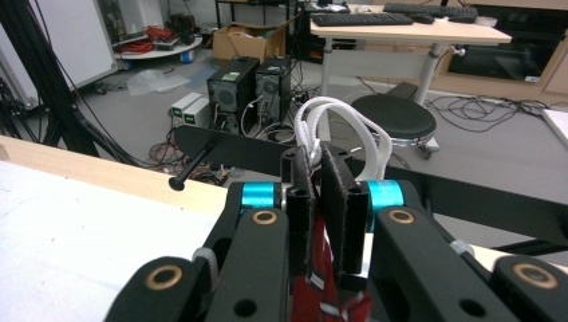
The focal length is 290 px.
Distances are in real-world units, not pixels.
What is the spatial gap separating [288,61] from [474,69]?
4.752ft

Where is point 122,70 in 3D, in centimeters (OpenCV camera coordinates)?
(-139.5, -78.0, 250.6)

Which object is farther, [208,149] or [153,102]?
[153,102]

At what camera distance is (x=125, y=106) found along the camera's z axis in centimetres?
203.3

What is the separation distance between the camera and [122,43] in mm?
2452

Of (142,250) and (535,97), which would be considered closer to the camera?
(142,250)

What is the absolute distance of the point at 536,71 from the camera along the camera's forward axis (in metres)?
2.040

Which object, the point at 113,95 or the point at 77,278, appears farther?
the point at 113,95

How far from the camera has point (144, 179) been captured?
0.465m

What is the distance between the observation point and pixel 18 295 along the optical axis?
29.2cm

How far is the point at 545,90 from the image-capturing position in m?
2.043

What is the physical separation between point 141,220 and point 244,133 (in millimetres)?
1345

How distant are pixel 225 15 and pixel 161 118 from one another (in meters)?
1.614

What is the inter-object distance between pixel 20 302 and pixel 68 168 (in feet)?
0.836

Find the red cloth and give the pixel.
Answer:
(322, 285)

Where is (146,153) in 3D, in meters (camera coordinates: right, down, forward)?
(-0.754, -0.038, 1.599)

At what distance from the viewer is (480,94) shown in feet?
7.348

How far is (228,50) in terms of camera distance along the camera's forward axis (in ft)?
8.216
